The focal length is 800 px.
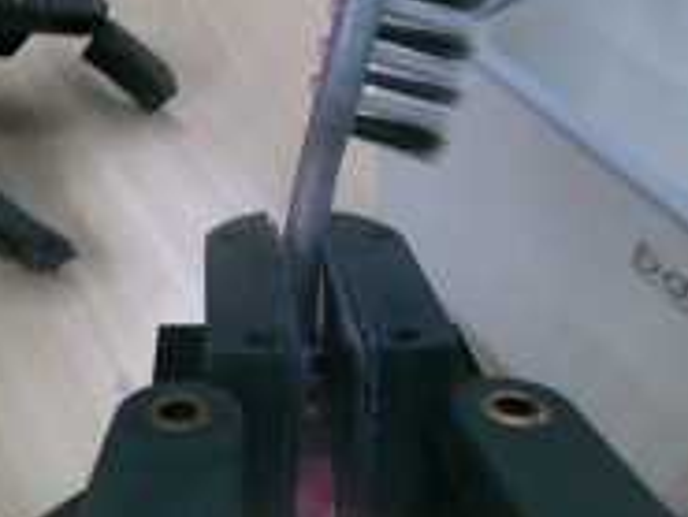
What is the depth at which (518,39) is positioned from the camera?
229mm

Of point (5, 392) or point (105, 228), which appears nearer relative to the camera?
point (5, 392)

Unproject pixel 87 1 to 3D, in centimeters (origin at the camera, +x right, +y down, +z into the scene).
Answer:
(-10.2, -10.2, 30.4)

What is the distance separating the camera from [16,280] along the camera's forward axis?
0.939 feet

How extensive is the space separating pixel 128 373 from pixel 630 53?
0.615ft

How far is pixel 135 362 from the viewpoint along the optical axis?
26.8 cm

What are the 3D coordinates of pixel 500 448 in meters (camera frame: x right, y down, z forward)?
(0.012, 0.015, 0.067)

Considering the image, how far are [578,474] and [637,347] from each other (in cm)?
13.9

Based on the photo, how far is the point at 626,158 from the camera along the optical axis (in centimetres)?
16.8

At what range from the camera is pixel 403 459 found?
7.9 centimetres

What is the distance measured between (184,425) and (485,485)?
25 mm

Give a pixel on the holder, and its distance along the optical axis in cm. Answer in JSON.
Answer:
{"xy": [555, 236], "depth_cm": 20.0}

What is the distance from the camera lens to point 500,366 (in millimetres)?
264

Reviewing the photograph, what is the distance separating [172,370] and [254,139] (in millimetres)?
254

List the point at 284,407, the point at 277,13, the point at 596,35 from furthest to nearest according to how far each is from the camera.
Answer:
the point at 277,13 → the point at 596,35 → the point at 284,407

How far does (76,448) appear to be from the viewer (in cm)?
25.0

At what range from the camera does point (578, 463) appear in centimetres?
6.6

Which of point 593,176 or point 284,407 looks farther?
point 593,176
